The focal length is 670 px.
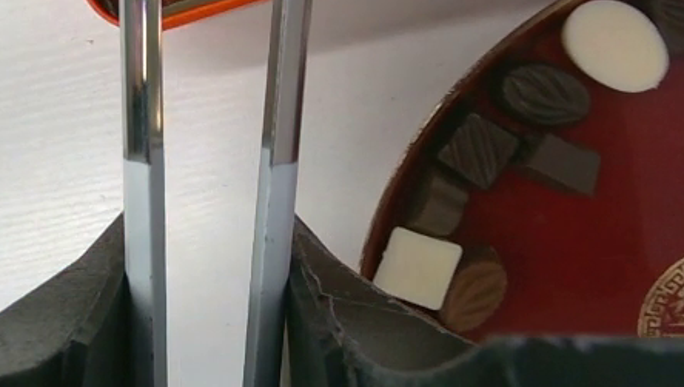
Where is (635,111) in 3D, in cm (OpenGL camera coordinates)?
(11.0, 3.2, -27.7)

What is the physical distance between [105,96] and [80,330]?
0.690ft

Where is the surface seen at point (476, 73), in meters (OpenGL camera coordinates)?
(0.048, 0.045, -0.255)

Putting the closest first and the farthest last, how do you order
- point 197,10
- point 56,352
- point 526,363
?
point 526,363, point 56,352, point 197,10

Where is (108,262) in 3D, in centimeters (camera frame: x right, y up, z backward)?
(-3.7, -1.1, -10.3)

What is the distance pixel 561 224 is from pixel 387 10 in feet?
0.358

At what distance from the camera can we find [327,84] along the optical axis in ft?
0.895

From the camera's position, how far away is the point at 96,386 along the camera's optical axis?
0.070 m

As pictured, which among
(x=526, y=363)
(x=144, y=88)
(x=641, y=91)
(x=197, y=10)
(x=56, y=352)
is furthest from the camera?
(x=641, y=91)

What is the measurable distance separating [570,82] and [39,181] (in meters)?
0.217

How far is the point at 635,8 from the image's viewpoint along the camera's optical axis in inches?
10.20

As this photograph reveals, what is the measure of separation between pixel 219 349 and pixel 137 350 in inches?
7.90

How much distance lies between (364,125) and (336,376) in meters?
0.218

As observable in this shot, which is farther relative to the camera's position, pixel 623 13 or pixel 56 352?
pixel 623 13

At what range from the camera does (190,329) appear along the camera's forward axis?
0.954 ft

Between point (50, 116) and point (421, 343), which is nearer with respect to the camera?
point (421, 343)

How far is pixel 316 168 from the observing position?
28.0 cm

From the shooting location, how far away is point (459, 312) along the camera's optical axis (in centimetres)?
27.5

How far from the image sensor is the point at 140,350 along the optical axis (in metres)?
0.100

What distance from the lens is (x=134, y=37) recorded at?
0.089m

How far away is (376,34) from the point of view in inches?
10.64

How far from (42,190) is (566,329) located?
0.226 meters

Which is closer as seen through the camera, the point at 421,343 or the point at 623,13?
the point at 421,343
